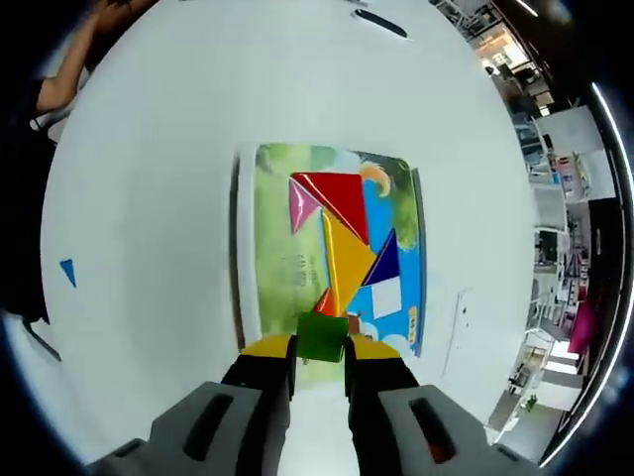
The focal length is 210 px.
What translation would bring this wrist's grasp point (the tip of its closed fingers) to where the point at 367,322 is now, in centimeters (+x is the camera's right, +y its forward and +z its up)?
(2.9, 3.8, -1.6)

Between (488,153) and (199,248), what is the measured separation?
0.546 meters

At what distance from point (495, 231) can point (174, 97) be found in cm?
54.6

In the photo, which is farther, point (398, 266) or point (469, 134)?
point (469, 134)

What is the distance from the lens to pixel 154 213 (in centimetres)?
13.4

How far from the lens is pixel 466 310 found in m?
0.257

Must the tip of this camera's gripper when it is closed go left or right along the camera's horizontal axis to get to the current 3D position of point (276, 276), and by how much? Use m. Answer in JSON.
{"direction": "left", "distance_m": 0.041}

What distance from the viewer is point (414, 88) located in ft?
0.808

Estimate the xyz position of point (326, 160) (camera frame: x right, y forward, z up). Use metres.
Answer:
(0.006, 0.164, 0.065)

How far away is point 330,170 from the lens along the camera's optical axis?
0.164m

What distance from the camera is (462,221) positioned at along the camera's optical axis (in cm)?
26.0

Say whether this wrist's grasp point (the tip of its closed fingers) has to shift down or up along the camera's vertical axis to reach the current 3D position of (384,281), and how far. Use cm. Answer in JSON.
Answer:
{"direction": "up", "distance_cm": 1.9}

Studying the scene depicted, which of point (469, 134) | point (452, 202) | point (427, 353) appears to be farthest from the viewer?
point (469, 134)

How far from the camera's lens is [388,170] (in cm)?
18.4

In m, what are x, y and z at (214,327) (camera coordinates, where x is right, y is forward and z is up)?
(-0.088, 0.148, -0.074)

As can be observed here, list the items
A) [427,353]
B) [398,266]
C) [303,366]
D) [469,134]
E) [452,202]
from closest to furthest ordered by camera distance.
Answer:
1. [303,366]
2. [398,266]
3. [427,353]
4. [452,202]
5. [469,134]

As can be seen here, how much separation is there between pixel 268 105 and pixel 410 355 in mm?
290

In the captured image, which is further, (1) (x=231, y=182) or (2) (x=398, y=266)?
(2) (x=398, y=266)

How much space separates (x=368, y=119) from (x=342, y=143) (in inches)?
2.10

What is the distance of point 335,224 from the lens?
0.162m

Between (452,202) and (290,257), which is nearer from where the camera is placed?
(290,257)

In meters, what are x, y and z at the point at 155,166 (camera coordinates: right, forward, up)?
(-0.144, 0.133, 0.064)

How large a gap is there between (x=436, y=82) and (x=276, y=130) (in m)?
0.353

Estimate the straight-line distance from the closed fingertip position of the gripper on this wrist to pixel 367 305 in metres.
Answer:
0.048

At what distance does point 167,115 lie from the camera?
0.135 meters

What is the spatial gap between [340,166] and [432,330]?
0.771 ft

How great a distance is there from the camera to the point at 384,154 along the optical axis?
0.690 feet
